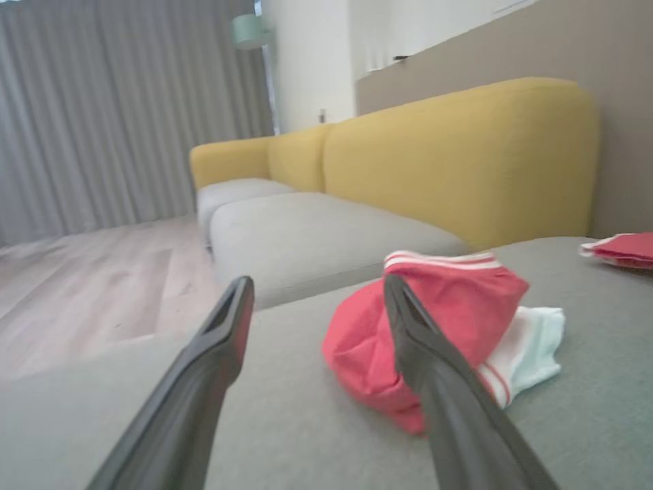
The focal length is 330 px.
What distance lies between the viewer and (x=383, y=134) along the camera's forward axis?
115.9 cm

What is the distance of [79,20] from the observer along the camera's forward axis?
9.236 ft

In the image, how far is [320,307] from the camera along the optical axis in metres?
0.432

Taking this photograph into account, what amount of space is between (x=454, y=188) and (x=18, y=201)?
147.49 inches

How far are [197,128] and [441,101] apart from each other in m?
3.014

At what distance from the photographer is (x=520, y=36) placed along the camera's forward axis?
96.4cm

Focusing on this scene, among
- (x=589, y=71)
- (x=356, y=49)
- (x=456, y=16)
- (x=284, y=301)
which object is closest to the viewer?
(x=284, y=301)

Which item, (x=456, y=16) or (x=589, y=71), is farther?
(x=456, y=16)

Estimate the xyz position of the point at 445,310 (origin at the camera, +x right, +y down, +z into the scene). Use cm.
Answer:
(9.3, 5.2, 26.2)

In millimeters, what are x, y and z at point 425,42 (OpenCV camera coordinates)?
(487, -997, 1673)

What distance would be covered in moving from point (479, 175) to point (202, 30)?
3.432m

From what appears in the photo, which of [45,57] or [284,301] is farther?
[45,57]

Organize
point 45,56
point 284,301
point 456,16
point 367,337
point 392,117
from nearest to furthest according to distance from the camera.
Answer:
point 367,337
point 284,301
point 392,117
point 456,16
point 45,56

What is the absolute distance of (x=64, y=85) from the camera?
286.6 cm

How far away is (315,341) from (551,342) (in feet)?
0.725

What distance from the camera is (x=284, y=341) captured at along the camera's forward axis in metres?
0.360

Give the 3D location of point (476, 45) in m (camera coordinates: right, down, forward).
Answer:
(0.490, -0.652, 1.110)

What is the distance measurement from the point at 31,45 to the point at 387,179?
3485mm

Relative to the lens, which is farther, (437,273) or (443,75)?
(443,75)

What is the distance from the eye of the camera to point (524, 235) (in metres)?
0.774

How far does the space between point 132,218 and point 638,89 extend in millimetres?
3665

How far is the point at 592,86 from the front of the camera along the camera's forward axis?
0.815 m

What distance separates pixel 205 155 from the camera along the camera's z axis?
2.708 m
